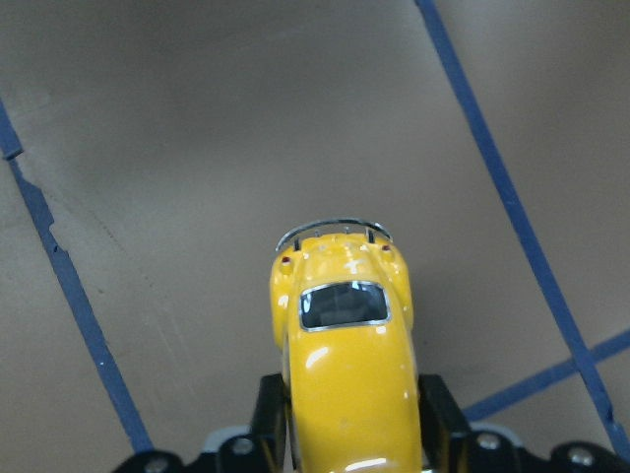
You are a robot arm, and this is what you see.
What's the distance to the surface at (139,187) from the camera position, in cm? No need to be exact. 25 centimeters
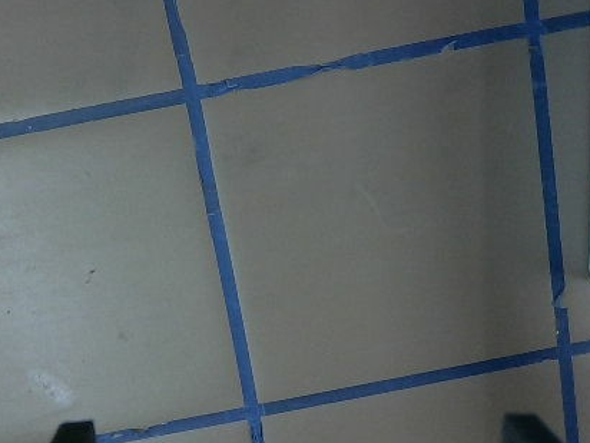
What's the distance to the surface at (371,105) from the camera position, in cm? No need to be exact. 46 centimeters
